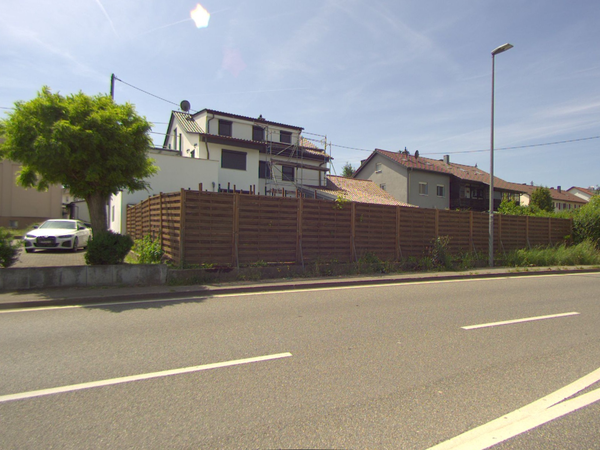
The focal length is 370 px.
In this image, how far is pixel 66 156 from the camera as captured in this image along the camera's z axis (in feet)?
25.7

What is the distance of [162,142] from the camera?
3155cm

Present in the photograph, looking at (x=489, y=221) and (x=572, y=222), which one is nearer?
(x=489, y=221)

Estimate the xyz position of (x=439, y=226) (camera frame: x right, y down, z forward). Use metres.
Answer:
(5.14, 0.06, 13.41)

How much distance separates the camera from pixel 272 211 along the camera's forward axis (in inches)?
399

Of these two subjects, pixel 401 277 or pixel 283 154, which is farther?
pixel 283 154

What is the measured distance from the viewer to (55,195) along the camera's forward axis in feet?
154

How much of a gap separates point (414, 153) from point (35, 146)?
38.5 metres

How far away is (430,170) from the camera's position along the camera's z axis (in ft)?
129

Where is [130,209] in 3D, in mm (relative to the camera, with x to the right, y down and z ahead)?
(-7402, -658, 16347)

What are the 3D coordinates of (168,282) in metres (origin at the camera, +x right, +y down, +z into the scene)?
(-2.98, 1.26, 8.48)

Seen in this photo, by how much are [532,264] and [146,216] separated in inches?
536

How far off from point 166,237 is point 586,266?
1517 centimetres

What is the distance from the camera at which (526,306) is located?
706cm

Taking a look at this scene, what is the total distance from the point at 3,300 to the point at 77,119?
3.88 m

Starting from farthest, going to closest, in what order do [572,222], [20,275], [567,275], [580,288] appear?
1. [572,222]
2. [567,275]
3. [580,288]
4. [20,275]

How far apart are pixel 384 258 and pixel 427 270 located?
1.38m

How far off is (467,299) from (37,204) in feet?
173

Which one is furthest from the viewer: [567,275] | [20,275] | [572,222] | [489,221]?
[572,222]

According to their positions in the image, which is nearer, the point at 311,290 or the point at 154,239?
the point at 311,290

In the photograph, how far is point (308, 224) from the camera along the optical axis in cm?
1067

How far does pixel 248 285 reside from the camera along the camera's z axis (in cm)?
841

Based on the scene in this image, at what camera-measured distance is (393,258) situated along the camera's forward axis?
39.7 ft
